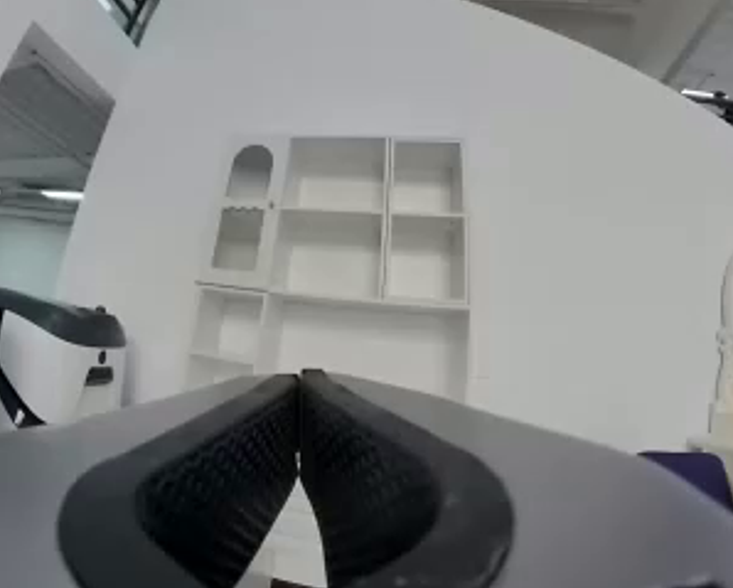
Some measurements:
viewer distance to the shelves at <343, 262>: 1.54 metres
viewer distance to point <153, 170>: 1.65 metres
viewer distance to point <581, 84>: 1.59 metres
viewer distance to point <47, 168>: 3.27 metres
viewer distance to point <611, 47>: 4.87 metres
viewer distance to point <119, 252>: 1.60 metres
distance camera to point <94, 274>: 1.60 metres
